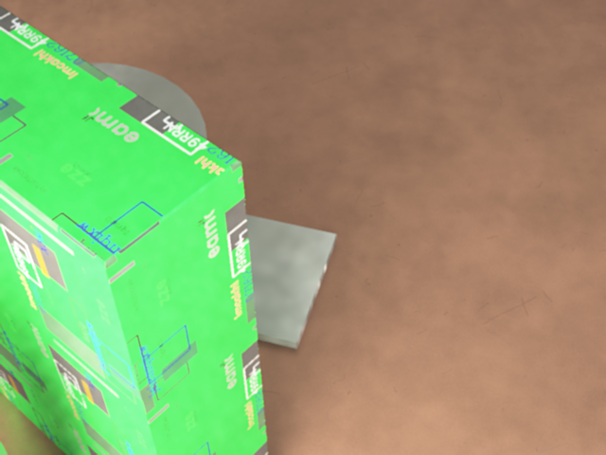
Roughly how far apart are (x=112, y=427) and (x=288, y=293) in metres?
0.186

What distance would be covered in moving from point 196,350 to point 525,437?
0.229 metres

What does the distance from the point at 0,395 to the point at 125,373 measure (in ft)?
0.732

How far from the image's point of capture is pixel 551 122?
25.85 inches

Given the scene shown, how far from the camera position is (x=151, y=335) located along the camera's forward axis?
1.030ft

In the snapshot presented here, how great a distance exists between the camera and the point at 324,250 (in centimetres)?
57.5

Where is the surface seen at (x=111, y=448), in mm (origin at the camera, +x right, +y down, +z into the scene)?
(-84, 97, 412)

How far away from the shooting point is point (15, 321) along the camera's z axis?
395mm

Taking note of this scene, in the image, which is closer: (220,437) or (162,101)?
(220,437)

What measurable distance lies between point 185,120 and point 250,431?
283 mm

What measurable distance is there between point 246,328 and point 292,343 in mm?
170

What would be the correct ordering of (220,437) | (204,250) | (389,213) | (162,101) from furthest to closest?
(162,101) → (389,213) → (220,437) → (204,250)

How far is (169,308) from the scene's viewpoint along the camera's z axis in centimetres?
31.4

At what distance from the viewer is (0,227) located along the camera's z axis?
1.070 feet

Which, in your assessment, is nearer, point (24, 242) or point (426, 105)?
point (24, 242)

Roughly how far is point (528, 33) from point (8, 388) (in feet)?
1.522

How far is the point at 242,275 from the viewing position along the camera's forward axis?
34.2 centimetres

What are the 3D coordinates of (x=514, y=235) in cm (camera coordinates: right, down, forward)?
(13.3, 0.5, 58.9)

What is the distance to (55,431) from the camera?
1.567ft

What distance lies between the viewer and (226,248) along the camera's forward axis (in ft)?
1.060

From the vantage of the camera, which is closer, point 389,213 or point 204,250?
point 204,250

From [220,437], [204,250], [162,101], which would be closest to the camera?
[204,250]

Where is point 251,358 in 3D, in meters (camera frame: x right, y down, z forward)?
(-0.021, 0.054, 0.383)
